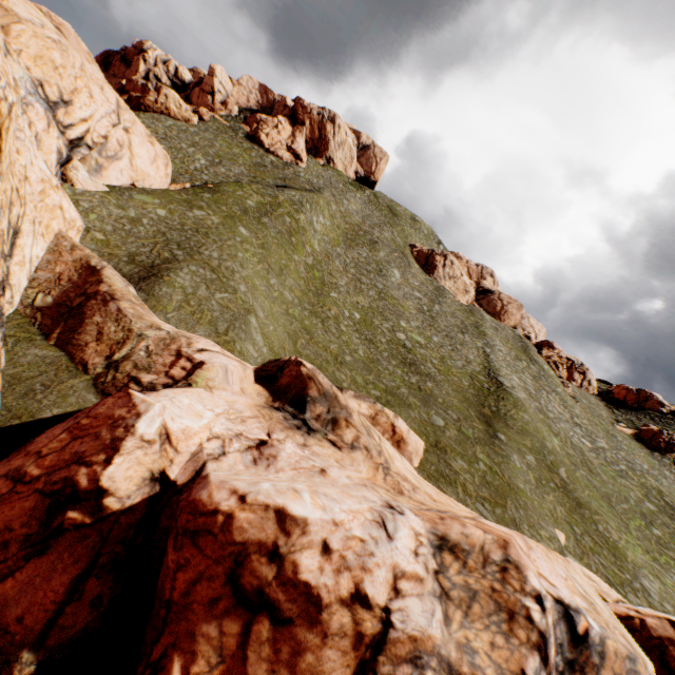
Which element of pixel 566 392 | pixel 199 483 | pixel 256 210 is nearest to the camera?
pixel 199 483

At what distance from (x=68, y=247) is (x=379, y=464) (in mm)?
20287

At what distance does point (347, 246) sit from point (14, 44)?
37383 millimetres

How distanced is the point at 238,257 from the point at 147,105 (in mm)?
46869

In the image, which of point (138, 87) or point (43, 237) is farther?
point (138, 87)

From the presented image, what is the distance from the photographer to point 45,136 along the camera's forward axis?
1986 cm

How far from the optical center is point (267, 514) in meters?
7.82

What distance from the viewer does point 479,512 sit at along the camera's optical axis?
20.4 m

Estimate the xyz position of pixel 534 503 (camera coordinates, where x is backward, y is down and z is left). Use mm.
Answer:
(-23656, 11643, -13787)

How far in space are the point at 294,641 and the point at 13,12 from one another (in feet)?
103

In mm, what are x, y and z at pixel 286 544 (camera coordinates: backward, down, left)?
(-7719, 4740, 1170)

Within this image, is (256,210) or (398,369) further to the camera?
(256,210)

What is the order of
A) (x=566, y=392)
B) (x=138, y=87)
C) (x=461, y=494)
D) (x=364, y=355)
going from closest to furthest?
(x=461, y=494) → (x=364, y=355) → (x=566, y=392) → (x=138, y=87)

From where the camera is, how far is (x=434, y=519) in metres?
11.4

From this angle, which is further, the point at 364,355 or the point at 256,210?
the point at 256,210

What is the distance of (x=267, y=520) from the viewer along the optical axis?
306 inches

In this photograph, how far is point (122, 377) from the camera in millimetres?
14930

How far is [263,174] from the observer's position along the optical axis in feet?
192

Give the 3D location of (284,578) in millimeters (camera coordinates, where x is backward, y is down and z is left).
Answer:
(-7527, 5375, 1188)

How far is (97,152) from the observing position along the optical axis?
84.2 ft

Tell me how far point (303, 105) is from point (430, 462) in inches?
3049

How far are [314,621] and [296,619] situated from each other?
396mm

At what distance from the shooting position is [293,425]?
16.2 m
